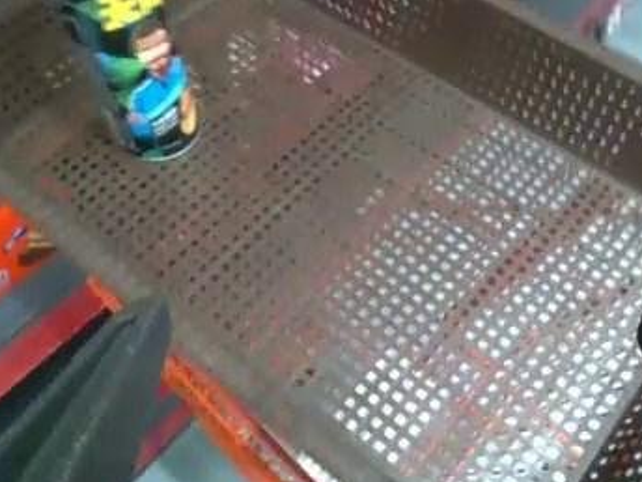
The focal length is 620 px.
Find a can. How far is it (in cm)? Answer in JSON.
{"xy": [139, 71], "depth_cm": 40.9}
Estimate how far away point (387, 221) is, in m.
0.465
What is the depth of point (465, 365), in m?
0.418
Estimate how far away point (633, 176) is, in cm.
46.8
